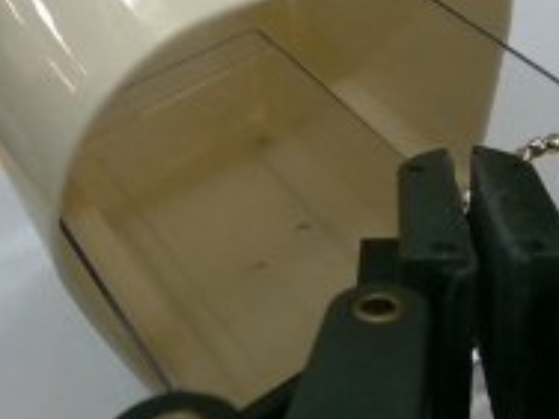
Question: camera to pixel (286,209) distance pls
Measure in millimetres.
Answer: 330 millimetres

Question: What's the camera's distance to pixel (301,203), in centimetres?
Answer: 33.0 centimetres

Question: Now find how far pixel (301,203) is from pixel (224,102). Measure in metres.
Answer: 0.068 metres

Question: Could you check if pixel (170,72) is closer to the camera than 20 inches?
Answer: Yes

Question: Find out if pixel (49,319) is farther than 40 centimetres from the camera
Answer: No

